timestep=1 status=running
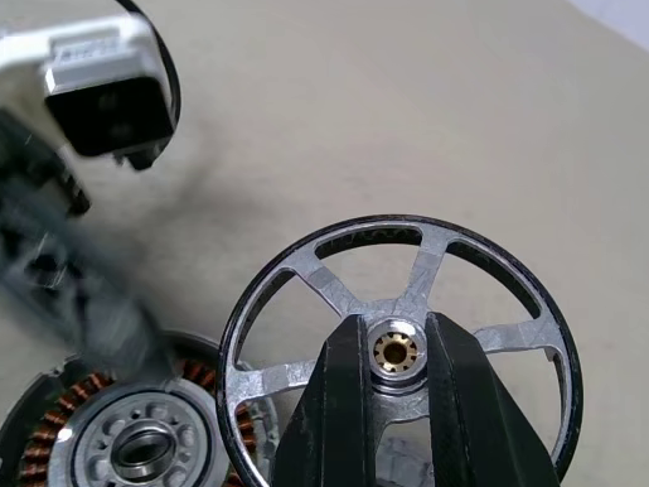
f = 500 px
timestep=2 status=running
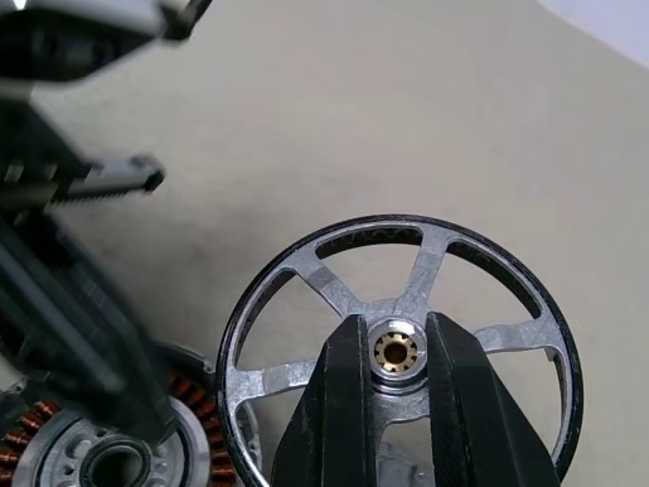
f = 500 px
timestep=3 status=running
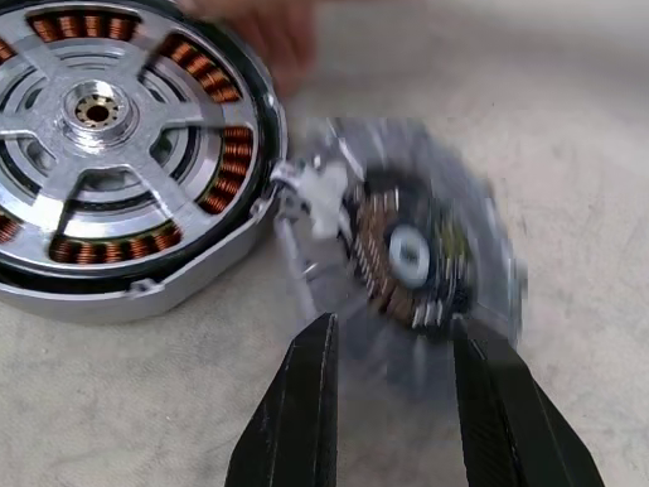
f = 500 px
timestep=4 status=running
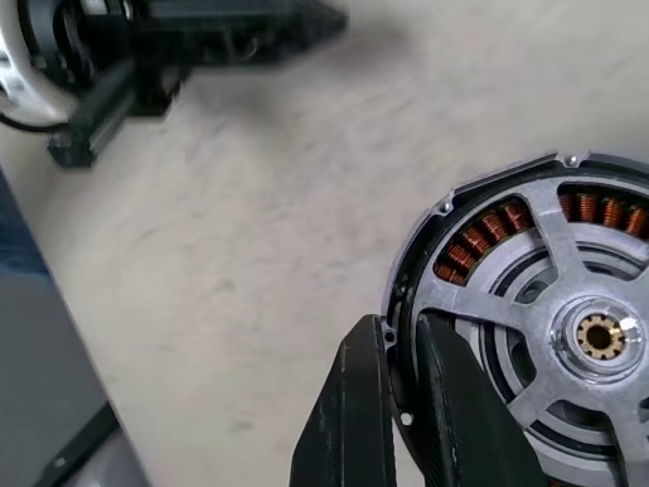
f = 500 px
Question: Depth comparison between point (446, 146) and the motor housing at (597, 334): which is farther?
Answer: point (446, 146)

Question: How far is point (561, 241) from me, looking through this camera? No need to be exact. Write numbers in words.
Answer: nine centimetres

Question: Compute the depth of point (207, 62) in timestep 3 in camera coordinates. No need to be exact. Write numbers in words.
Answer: fourteen centimetres

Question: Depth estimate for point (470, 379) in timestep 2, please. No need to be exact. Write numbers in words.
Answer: eight centimetres

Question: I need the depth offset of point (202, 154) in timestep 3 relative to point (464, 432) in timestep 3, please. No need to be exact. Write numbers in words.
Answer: four centimetres

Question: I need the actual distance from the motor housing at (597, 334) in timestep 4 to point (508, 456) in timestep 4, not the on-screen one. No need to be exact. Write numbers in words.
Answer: four centimetres

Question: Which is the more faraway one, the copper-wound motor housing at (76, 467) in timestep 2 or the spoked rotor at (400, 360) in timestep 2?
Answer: the copper-wound motor housing

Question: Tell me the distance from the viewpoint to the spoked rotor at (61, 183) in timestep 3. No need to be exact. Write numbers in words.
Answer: twelve centimetres

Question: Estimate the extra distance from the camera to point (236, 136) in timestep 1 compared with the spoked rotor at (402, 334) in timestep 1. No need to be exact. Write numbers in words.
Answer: nineteen centimetres

